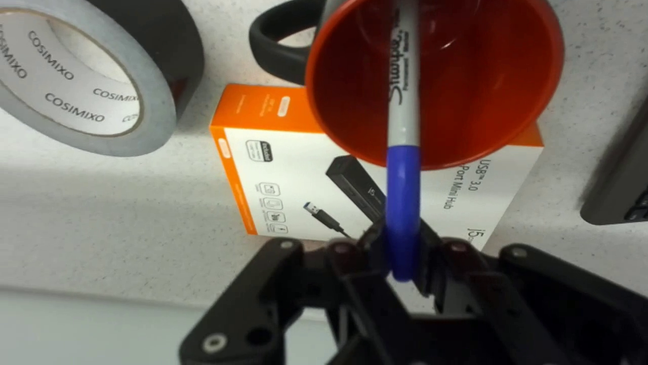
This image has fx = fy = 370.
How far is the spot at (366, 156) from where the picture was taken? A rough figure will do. Around 17 cm
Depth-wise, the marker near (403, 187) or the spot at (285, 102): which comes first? The marker near (403, 187)
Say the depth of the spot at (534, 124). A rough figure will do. Around 21 cm
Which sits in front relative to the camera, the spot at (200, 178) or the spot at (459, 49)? The spot at (459, 49)
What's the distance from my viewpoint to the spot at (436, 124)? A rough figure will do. Around 18 cm
